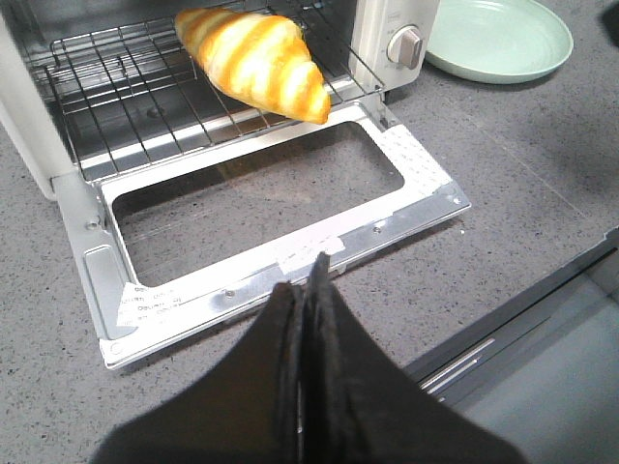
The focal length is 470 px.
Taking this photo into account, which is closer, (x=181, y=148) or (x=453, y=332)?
(x=453, y=332)

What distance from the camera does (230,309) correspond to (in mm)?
313

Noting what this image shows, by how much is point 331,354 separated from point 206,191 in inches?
13.73

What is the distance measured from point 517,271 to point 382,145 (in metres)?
0.150

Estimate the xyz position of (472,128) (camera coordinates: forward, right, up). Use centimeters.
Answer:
(48.6, 16.5, 8.4)

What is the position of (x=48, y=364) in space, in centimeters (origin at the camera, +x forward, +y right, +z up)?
(31.9, -17.4, -10.3)

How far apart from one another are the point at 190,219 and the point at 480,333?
0.247 m

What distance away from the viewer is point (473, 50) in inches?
22.22

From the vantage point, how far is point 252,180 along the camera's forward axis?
428 millimetres

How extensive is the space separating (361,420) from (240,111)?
38.5cm

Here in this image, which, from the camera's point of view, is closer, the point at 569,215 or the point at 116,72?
the point at 569,215

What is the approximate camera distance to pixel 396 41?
1.385 feet

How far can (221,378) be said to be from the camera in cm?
7.4

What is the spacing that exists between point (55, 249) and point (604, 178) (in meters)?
0.485

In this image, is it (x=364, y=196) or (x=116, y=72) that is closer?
(x=364, y=196)

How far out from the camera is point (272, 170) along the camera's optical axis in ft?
1.432

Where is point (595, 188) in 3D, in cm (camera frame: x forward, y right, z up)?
(44.1, 26.3, 2.1)

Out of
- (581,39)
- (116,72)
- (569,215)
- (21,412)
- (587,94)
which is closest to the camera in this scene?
(21,412)

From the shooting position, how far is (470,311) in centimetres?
35.7

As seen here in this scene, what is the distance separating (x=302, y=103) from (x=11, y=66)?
187mm

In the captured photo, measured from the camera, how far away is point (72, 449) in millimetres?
288

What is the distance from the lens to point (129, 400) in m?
0.307

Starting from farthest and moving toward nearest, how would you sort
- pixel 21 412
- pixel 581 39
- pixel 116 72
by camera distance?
pixel 581 39, pixel 116 72, pixel 21 412
